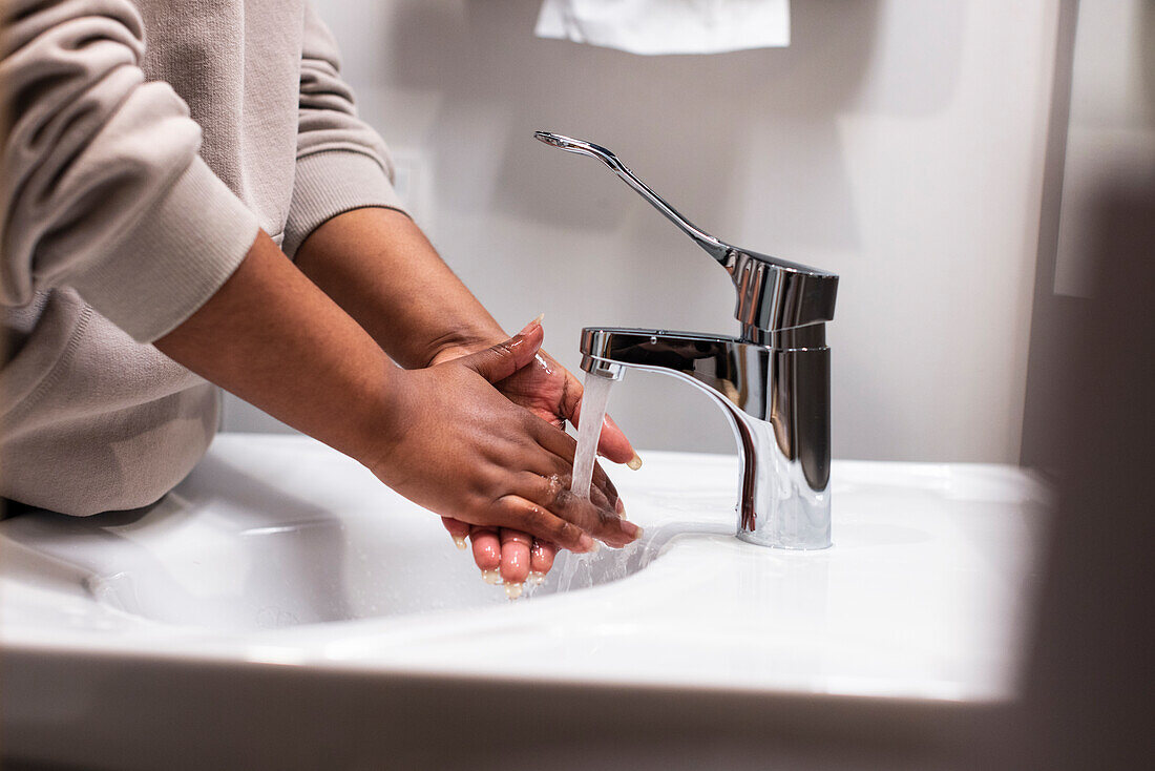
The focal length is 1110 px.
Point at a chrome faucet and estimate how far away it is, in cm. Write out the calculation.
Position in the image: (747, 375)
Edge pixels: (587, 142), (830, 544)
Size in the image = √((830 − 587)² + (544 − 142)²) = 470 px
True size ≈ 26.0 cm
Depth = focal length × true size ÷ size in the image = 1110 × 26.0 ÷ 470 = 61.4 cm
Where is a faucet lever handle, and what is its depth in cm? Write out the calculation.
Position in the image: (747, 267)
Edge pixels: (539, 130), (820, 323)
Size in the image = √((820 − 539)² + (323 − 130)²) = 341 px
True size ≈ 18.5 cm
Depth = focal length × true size ÷ size in the image = 1110 × 18.5 ÷ 341 = 60.2 cm
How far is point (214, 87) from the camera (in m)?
0.64
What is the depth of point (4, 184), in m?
0.47
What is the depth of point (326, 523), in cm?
75.9
